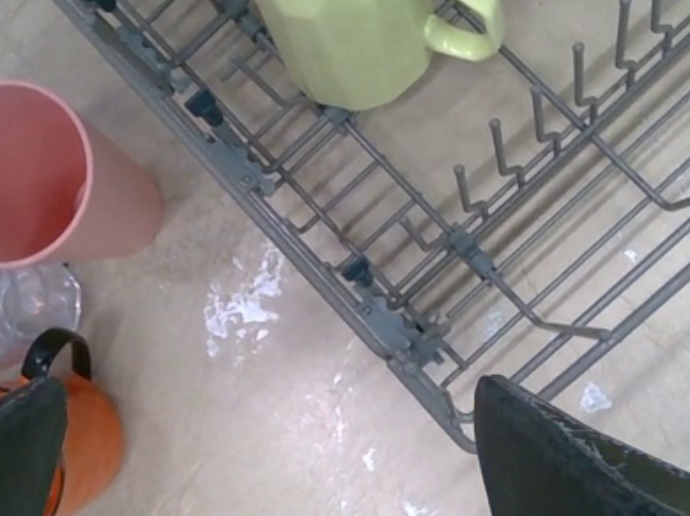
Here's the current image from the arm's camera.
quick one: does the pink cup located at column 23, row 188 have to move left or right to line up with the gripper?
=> right
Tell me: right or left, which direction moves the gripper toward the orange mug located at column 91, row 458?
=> left
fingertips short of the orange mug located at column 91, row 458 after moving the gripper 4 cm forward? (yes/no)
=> yes
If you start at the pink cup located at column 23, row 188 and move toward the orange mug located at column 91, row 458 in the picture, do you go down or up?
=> down
